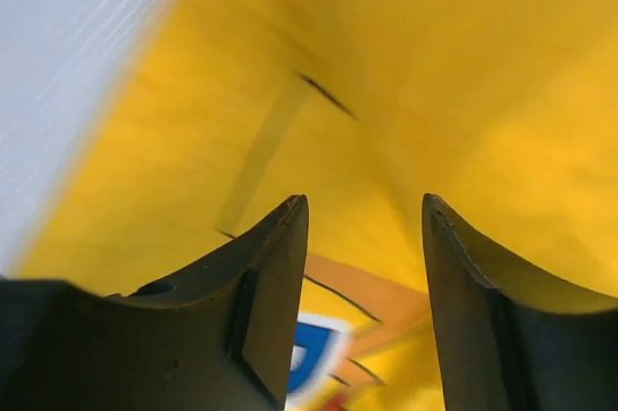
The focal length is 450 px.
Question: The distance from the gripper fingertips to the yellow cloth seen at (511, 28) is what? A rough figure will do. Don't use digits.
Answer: One hundred four millimetres.

